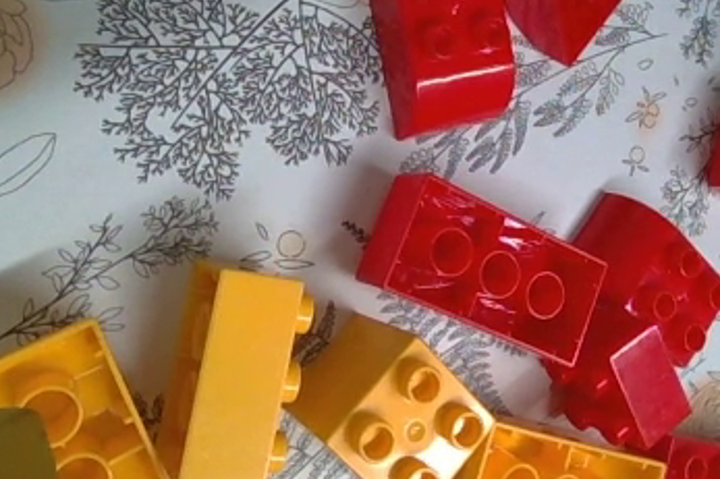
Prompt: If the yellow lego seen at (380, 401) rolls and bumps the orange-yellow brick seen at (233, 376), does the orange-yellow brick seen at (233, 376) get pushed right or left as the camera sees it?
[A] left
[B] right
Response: A

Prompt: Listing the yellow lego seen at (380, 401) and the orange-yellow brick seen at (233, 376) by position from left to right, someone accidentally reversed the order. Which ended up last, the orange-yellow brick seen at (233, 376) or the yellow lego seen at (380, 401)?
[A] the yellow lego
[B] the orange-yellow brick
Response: B

